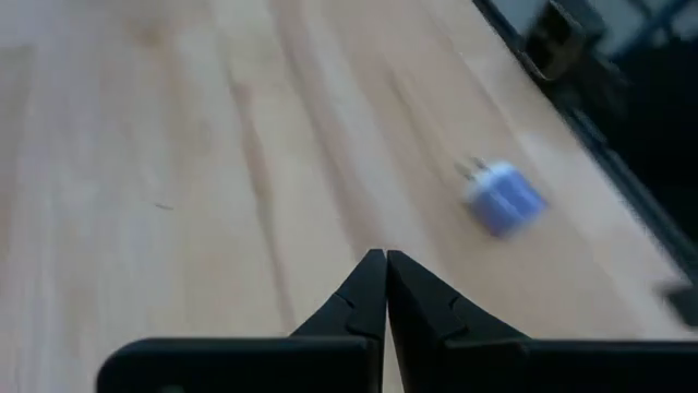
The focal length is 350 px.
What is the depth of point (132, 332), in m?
0.178
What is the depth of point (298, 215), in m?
0.213
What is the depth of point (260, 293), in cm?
18.8
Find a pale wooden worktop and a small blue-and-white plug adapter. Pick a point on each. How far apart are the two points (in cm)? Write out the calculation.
Pale wooden worktop: at (164, 164), depth ≈ 22.6 cm
Small blue-and-white plug adapter: at (502, 199), depth ≈ 19.3 cm
Offset in the image plane ≈ 20.4 cm
Depth offset = 22.6 − 19.3 = 3.3 cm
Total distance = √(offset in the image plane² + depth offset²) = √(20.4² + 3.3²) = 20.7 cm
